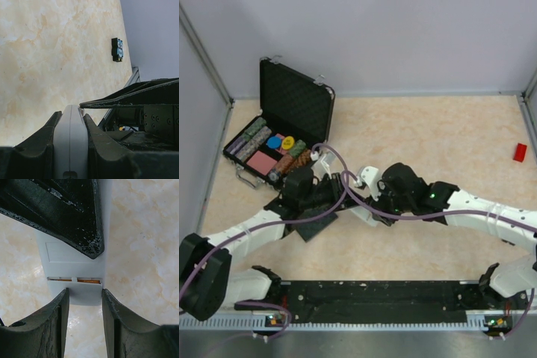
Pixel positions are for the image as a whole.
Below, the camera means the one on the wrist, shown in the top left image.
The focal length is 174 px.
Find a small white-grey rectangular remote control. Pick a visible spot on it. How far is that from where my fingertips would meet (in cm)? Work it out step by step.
Where the fingertips would meet: at (71, 117), depth ≈ 14.9 cm
Small white-grey rectangular remote control: at (70, 151), depth ≈ 7.8 cm
Forward = object depth − fingertip depth = 7.8 − 14.9 = -7.1 cm
Right of the fingertips ≈ 0.0 cm
Down from the fingertips ≈ 0.6 cm
Distance = √(forward² + right² + down²) = √((-7.1)² + 0.0² + 0.6²) = 7.1 cm
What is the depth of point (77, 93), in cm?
38.2
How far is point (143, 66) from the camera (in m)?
0.747
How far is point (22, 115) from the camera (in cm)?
26.0
